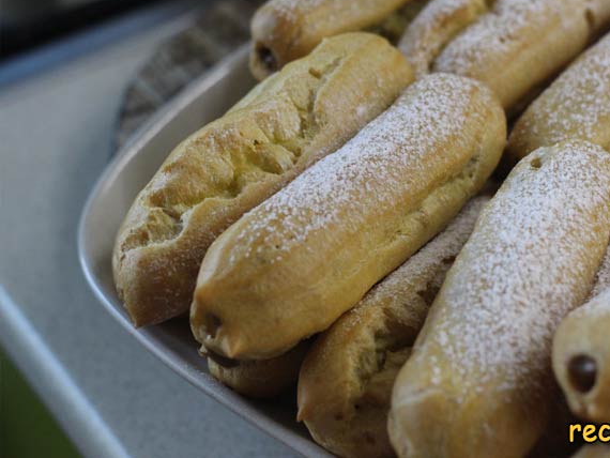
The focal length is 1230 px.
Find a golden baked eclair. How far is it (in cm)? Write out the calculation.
Position in the image: (347, 219)
Endpoints: (199, 341), (492, 97)
Size in pixels = √((492 - 199)² + (341 - 97)²) = 381 px
Physical size ≈ 11.0 cm
Distance = focal length · physical size / size in pixels = 1230 · 11.0 / 381 = 35.5 cm
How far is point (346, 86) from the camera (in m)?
0.402
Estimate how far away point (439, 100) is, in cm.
39.0
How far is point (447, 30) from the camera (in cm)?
44.1
